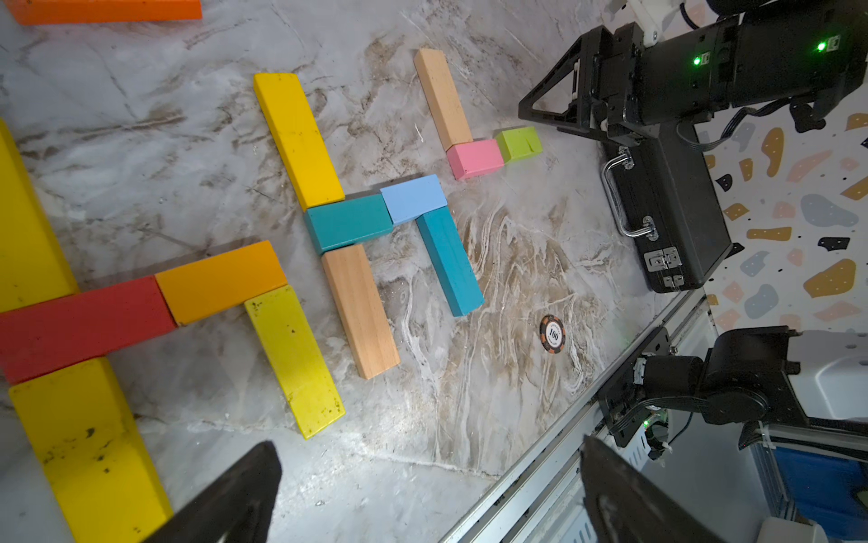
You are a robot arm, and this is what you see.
Q1. Let me know whether the amber block exceeds 6.6 cm in width. True or false?
A1. False.

Q2. Is the red bar at x=80, y=324 or is the black case the farther one from the camera?
A2. black case

Q3. Which one is farther, camera-wise: the amber block or the yellow bar at x=299, y=138?
A3. yellow bar

Q4. What's the end-to-end length of the lemon-yellow bar at x=295, y=360? Use cm.
A4. 8.9

Q5. What's the camera depth reading for the lemon-yellow bar at x=295, y=360? Use cm.
A5. 19.3

